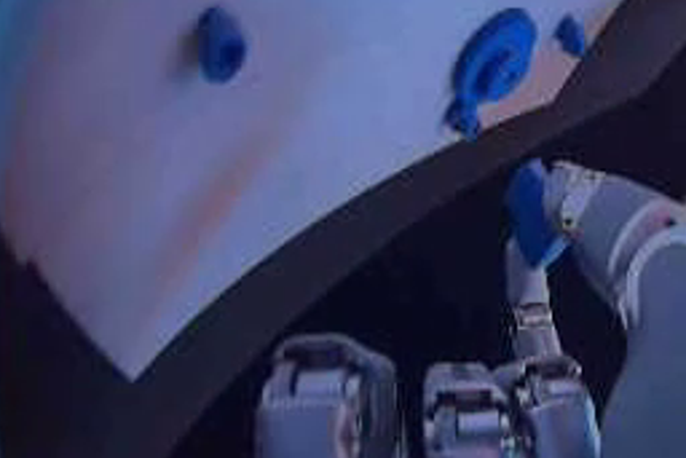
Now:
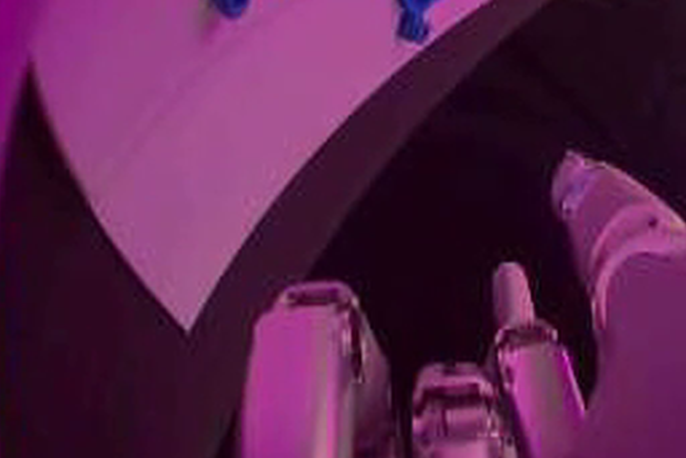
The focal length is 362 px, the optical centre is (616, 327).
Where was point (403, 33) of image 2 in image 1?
[449, 120]
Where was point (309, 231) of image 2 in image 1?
[296, 291]
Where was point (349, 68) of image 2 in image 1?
[378, 144]
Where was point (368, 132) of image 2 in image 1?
[385, 207]
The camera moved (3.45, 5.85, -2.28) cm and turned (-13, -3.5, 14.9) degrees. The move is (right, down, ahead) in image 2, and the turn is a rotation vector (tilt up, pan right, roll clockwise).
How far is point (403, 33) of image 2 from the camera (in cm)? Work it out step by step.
Same point in image 1: (449, 120)
Lens distortion: too large to triangulate
Depth ≈ 21.9 cm
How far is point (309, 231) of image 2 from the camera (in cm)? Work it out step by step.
Same point in image 1: (296, 291)
Lens distortion: too large to triangulate
Depth ≈ 24.7 cm
